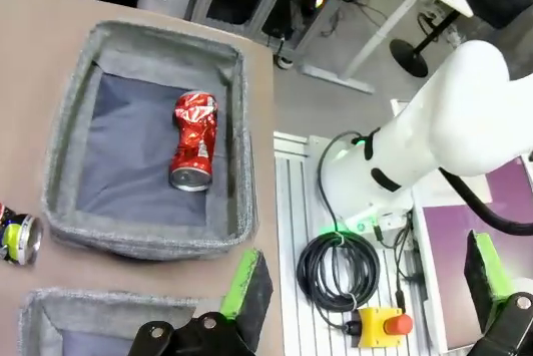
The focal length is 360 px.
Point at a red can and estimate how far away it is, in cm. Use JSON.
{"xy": [192, 153], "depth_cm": 41.1}
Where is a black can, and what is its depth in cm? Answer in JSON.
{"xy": [10, 229], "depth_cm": 27.4}
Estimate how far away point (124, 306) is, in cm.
30.5
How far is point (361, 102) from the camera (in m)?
2.05
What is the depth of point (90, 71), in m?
0.42
